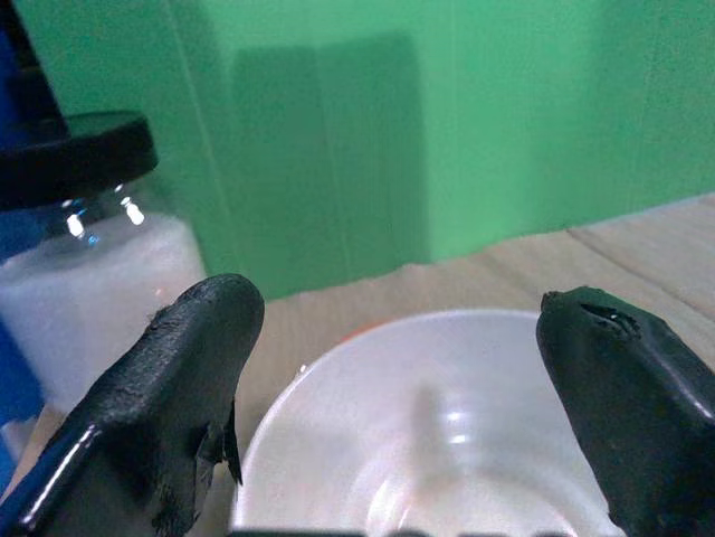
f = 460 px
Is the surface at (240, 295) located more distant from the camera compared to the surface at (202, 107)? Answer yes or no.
no
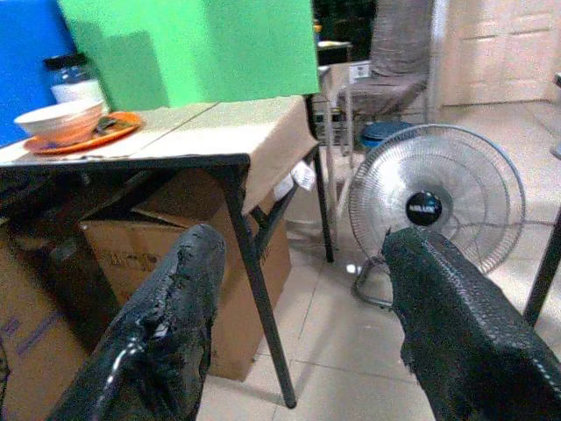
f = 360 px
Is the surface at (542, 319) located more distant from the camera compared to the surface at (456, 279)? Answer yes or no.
yes
